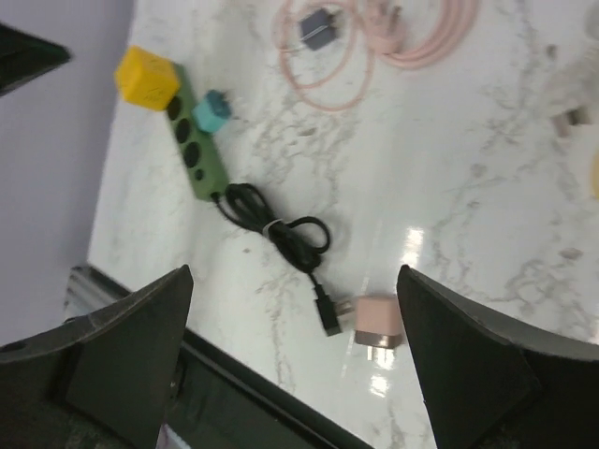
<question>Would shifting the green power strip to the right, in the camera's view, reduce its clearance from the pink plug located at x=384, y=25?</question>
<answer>yes</answer>
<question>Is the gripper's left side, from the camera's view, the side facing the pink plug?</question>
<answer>no</answer>
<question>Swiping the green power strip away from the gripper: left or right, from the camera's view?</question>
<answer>left</answer>
